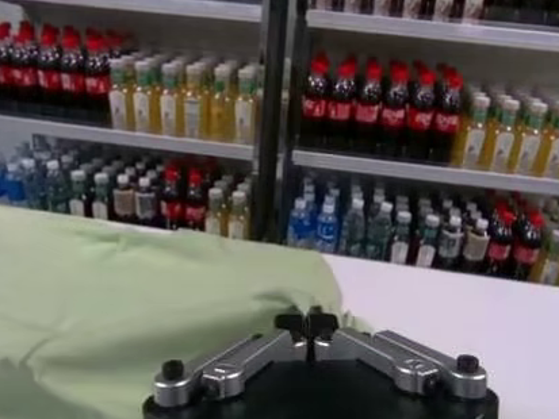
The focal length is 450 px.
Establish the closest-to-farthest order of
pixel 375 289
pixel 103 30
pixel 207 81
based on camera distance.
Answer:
pixel 375 289
pixel 207 81
pixel 103 30

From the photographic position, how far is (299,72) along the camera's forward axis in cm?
116.1

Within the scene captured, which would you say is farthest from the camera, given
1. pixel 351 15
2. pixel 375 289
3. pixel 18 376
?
pixel 351 15

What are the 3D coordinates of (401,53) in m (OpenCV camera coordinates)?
(0.380, -0.485, 1.396)

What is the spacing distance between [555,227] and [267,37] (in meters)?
0.952

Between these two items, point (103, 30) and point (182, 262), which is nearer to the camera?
point (182, 262)

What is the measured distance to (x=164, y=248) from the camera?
53.3 centimetres

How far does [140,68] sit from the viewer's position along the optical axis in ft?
4.119

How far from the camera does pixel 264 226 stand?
126.8 centimetres

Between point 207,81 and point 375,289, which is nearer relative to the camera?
point 375,289

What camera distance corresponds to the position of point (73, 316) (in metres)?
0.406

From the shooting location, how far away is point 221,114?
1264 mm

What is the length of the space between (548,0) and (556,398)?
1.071m

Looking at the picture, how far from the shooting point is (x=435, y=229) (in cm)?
124.2

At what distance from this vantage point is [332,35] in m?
1.403

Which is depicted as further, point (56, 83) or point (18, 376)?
point (56, 83)

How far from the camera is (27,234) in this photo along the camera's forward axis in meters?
0.538

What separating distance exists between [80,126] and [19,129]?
0.645ft

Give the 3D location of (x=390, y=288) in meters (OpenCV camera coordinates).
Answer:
(0.123, 0.088, 0.490)

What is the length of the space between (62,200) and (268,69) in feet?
2.547

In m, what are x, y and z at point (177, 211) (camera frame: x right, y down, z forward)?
(-0.301, 0.007, 1.350)

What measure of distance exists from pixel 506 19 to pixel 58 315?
119.0 cm

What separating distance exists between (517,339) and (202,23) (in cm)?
133.2
